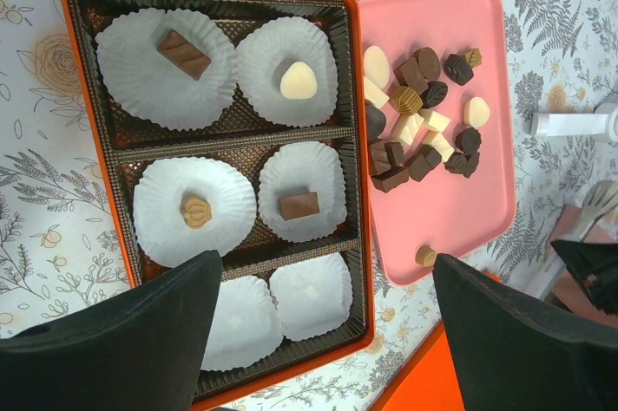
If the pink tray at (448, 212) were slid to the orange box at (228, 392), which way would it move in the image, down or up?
down
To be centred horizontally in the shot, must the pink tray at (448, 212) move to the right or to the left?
left
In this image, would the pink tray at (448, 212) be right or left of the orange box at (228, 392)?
right
